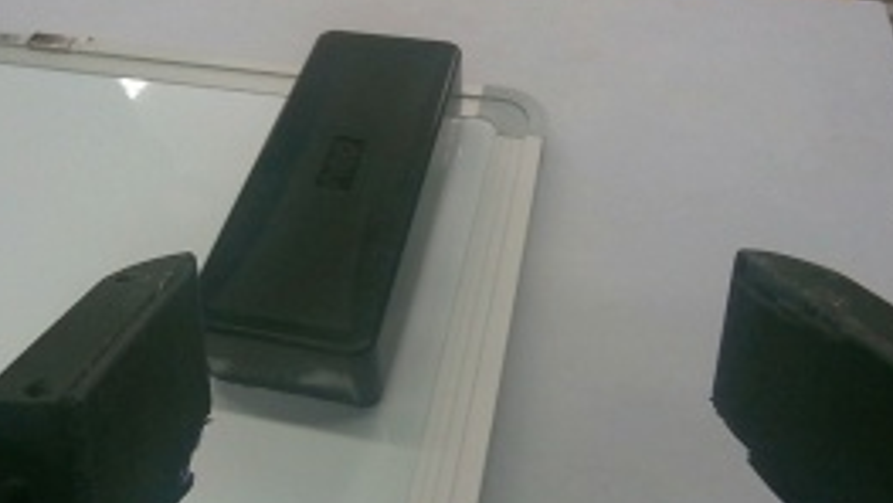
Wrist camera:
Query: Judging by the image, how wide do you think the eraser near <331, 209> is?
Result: 5.0 centimeters.
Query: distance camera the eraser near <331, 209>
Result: 20.2 centimeters.
